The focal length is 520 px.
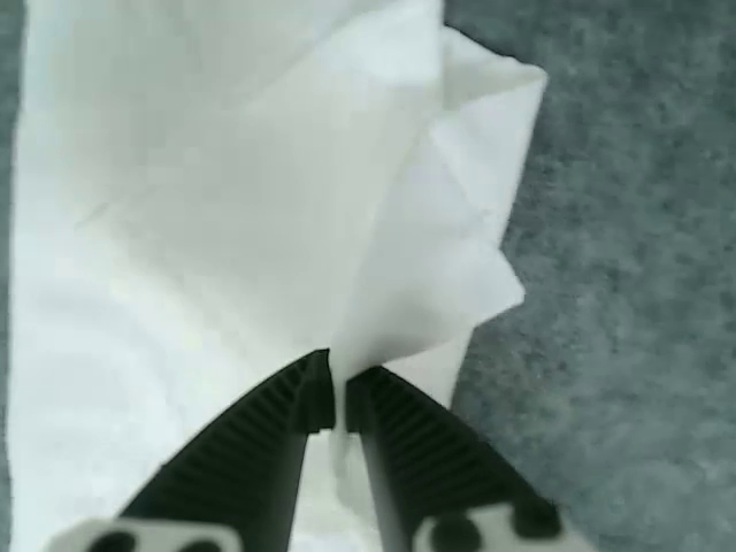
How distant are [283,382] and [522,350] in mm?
84

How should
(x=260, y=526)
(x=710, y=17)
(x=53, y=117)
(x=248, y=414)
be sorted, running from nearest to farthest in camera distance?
1. (x=260, y=526)
2. (x=248, y=414)
3. (x=710, y=17)
4. (x=53, y=117)

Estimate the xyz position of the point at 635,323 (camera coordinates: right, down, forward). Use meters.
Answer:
(0.083, 0.014, 0.160)

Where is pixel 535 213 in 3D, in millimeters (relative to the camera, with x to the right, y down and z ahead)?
(50, -19, 154)

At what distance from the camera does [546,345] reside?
16.5cm

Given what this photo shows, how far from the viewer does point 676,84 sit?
141 mm

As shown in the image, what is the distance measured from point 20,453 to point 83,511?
3.2 centimetres

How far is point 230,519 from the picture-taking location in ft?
0.262

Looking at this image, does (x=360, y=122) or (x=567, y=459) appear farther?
(x=567, y=459)

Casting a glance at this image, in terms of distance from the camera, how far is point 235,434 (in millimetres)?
99

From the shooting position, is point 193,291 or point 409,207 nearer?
point 409,207

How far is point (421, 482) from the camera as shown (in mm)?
88

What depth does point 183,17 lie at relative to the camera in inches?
5.84

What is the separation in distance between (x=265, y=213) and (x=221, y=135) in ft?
0.087

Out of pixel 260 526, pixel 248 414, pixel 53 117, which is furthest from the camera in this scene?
pixel 53 117

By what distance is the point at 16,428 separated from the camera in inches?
7.63

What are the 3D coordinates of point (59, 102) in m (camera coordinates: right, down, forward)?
(-0.094, -0.053, 0.159)

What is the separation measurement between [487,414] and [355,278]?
0.212 ft

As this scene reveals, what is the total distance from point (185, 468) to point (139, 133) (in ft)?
0.364

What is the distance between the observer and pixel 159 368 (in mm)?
179

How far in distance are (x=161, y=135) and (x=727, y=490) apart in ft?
0.708

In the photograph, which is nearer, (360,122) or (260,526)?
(260,526)

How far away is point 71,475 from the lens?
19.7 centimetres
